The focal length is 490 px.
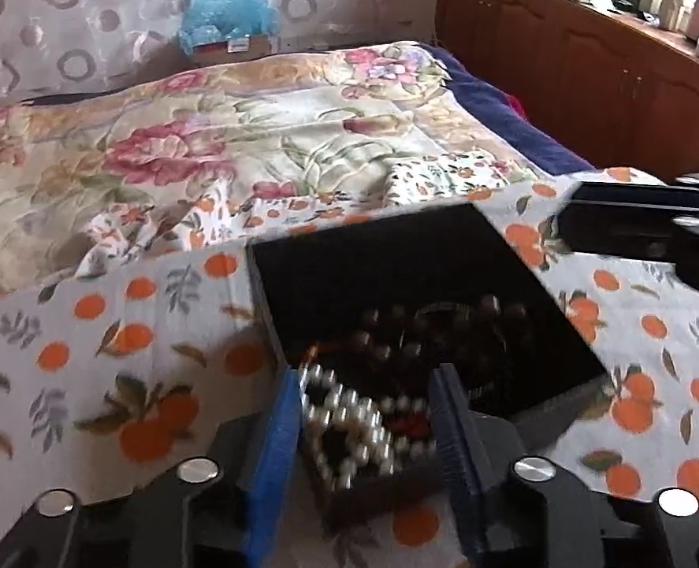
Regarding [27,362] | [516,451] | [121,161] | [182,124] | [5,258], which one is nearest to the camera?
[516,451]

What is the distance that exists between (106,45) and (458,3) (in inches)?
58.80

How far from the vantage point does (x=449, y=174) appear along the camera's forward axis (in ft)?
2.885

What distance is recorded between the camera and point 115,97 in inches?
43.44

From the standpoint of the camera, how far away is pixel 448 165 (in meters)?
0.902

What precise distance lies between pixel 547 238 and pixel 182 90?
1.079 metres

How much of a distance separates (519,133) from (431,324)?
3.072 feet

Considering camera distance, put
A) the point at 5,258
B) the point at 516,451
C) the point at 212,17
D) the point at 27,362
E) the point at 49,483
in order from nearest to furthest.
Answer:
the point at 516,451 → the point at 49,483 → the point at 27,362 → the point at 5,258 → the point at 212,17

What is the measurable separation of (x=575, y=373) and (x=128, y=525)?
19.1 cm

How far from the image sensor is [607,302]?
0.953 ft

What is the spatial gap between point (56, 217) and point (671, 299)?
0.914 meters

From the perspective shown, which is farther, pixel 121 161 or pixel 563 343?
pixel 121 161

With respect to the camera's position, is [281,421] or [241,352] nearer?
[281,421]

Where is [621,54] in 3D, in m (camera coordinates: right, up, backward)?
(0.836, 0.698, -1.200)

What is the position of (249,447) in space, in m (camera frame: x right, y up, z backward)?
(-0.019, -0.032, -0.088)

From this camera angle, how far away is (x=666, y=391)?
240 mm

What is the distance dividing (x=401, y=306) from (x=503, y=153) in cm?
81.0

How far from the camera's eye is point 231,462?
0.085 meters

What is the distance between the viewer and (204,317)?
27.0 centimetres

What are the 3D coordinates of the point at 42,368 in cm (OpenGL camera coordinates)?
(-17.6, -5.0, -23.5)

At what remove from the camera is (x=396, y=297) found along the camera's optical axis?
0.271m

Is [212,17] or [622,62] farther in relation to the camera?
[212,17]

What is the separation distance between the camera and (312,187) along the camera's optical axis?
0.842 m
